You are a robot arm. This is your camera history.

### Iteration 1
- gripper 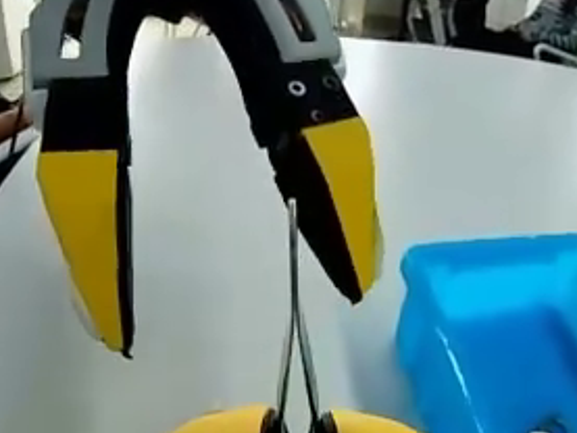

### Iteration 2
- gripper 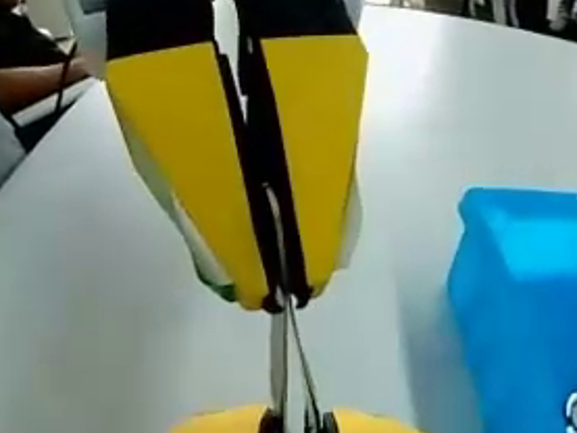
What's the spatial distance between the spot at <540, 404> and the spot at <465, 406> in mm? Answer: 51mm
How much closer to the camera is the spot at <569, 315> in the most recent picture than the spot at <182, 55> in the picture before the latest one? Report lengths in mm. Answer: 399mm
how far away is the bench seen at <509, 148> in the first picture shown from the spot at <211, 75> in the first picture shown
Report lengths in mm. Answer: 350mm
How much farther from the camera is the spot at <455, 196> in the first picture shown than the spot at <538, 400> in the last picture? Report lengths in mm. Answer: 207mm
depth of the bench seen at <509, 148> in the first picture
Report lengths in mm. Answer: 392mm
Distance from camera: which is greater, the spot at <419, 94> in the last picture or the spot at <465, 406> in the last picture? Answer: The spot at <419, 94> in the last picture
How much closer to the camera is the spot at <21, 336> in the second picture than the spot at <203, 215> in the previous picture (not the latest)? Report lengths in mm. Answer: 115mm
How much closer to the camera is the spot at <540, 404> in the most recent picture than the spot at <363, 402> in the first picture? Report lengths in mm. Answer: 73mm
